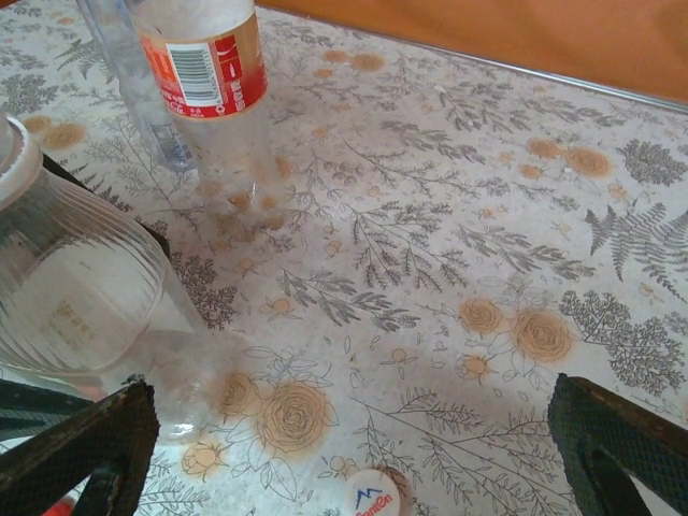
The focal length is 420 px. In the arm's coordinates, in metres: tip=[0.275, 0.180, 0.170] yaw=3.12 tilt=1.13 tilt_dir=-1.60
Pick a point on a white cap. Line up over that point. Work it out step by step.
White cap: at (370, 497)
Where the gripper would land: (353, 503)
Offset right in the picture ≈ 0.009 m
Offset up in the picture ≈ 0.003 m
Picture right, in the arm's axes = (cos(yaw), sin(yaw)) = (cos(3.12), sin(3.12)) = (-1.000, 0.022)
Picture up, in the arm's axes = (-sin(yaw), cos(yaw)) = (-0.022, -1.000)
Move = offset right × picture right + offset up × picture up = 0.009 × (-1.000, 0.022) + 0.003 × (-0.022, -1.000) = (-0.009, -0.003) m
New position = tip + move = (0.275, 0.180) + (-0.009, -0.003) = (0.266, 0.177) m
Distance to move = √((-0.009)² + (-0.003)²) = 0.009 m
Lined up already (within 0.02 m)? 0.009 < 0.02, so yes
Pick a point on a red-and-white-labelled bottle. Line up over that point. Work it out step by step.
Red-and-white-labelled bottle: at (210, 66)
Where the gripper would land: (353, 503)
Offset right in the picture ≈ -0.068 m
Offset up in the picture ≈ 0.173 m
Picture right, in the arm's axes = (cos(yaw), sin(yaw)) = (cos(3.12), sin(3.12)) = (-1.000, 0.022)
Picture up, in the arm's axes = (-sin(yaw), cos(yaw)) = (-0.022, -1.000)
Move = offset right × picture right + offset up × picture up = -0.068 × (-1.000, 0.022) + 0.173 × (-0.022, -1.000) = (0.064, -0.174) m
New position = tip + move = (0.275, 0.180) + (0.064, -0.174) = (0.339, 0.006) m
Distance to move = √(0.064² + (-0.174)²) = 0.185 m
Lined up already (within 0.02 m)? 0.185 ≥ 0.02, so no
